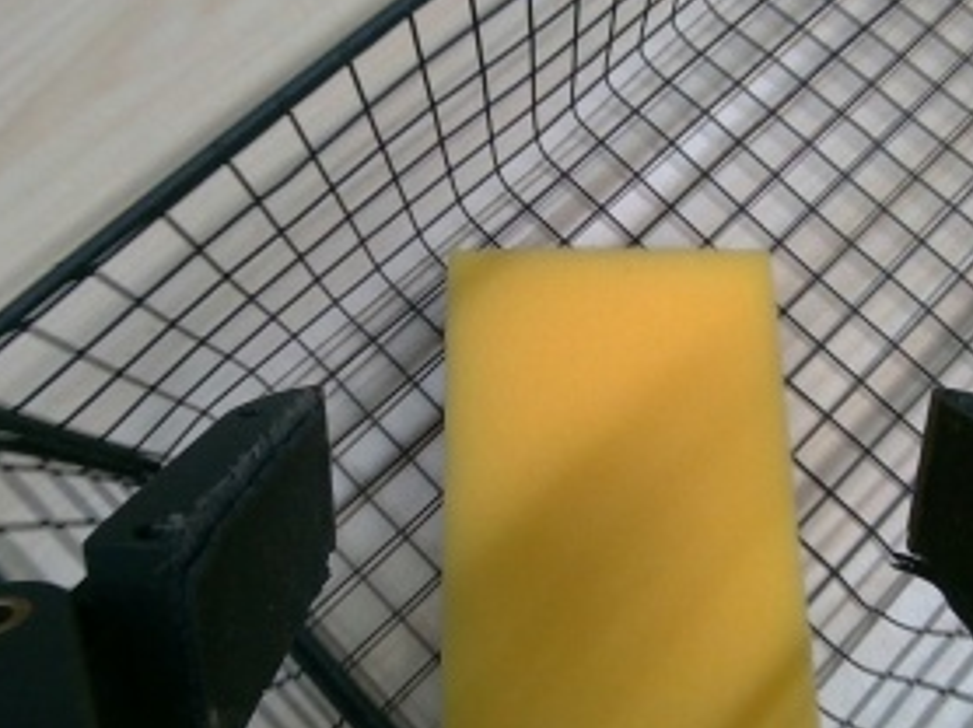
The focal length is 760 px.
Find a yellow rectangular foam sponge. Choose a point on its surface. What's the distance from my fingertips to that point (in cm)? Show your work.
Where the fingertips would meet: at (625, 421), depth ≈ 11.2 cm
Yellow rectangular foam sponge: at (631, 687), depth ≈ 13.6 cm
Forward = object depth - fingertip depth = 13.6 - 11.2 = 2.4 cm
Right of the fingertips ≈ 0.3 cm
Down from the fingertips ≈ 4.9 cm
Total distance = √(forward² + right² + down²) = √(2.4² + 0.3² + 4.9²) = 5.5 cm
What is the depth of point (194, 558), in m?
0.06
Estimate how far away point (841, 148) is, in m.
0.20
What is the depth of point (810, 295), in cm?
19.1
